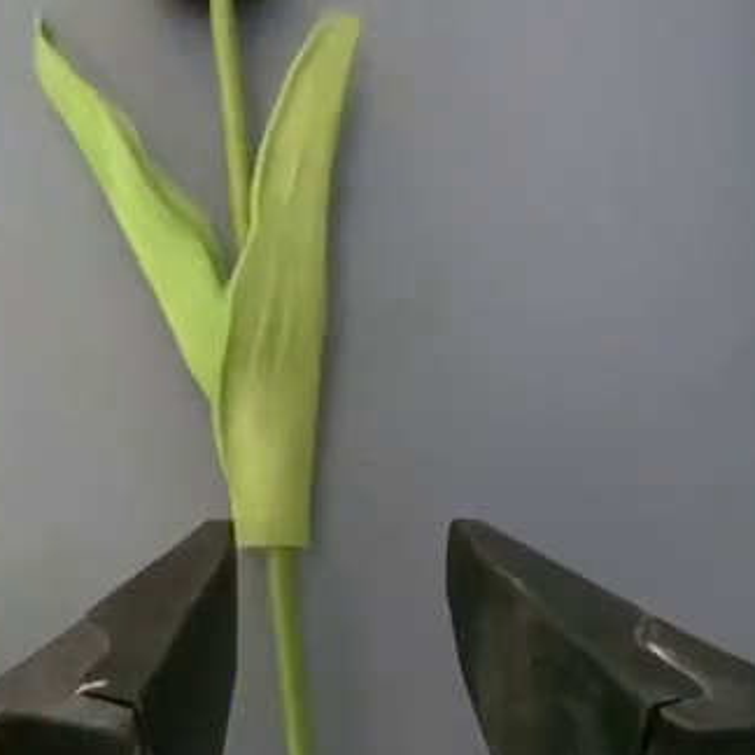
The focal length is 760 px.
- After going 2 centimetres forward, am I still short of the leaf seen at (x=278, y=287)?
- Yep
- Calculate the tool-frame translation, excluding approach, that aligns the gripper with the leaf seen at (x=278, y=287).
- 0.9 centimetres left, 3.3 centimetres up
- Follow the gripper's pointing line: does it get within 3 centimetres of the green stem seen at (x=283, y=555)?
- Yep
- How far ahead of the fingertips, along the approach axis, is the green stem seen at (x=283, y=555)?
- 1.9 centimetres
